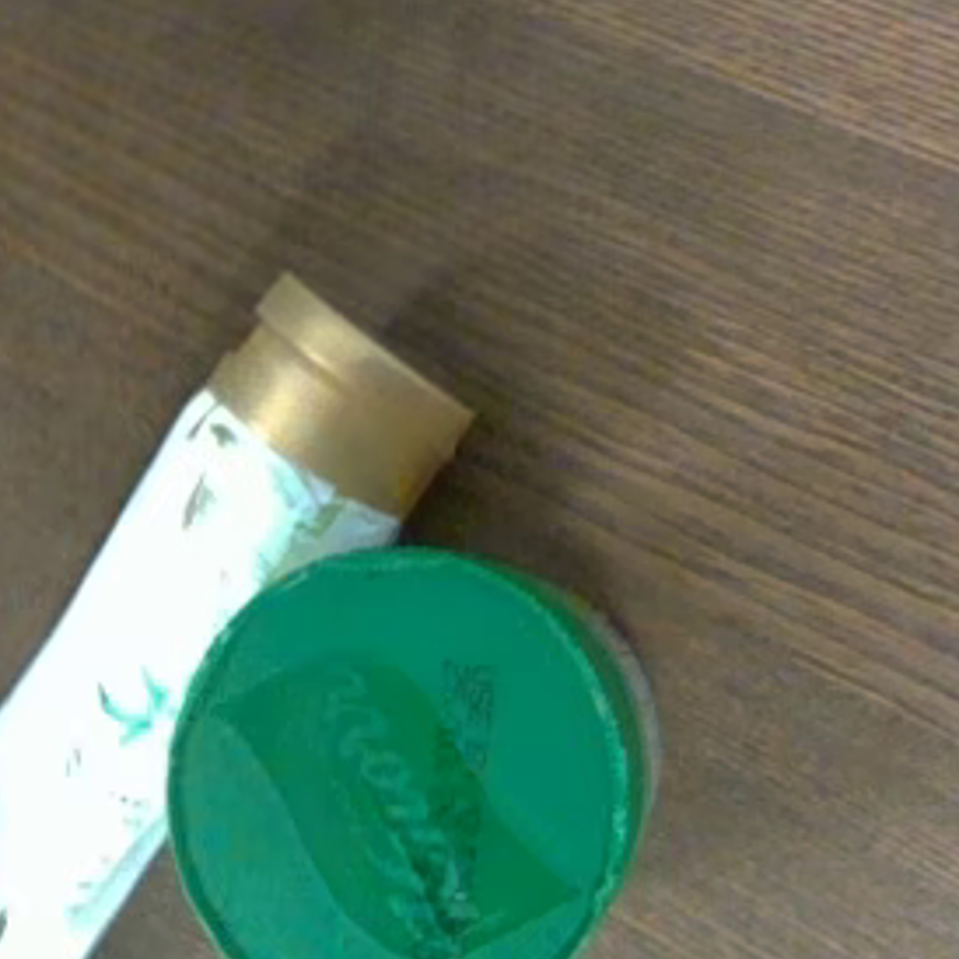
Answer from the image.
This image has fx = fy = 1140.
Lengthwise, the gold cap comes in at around 4 cm.
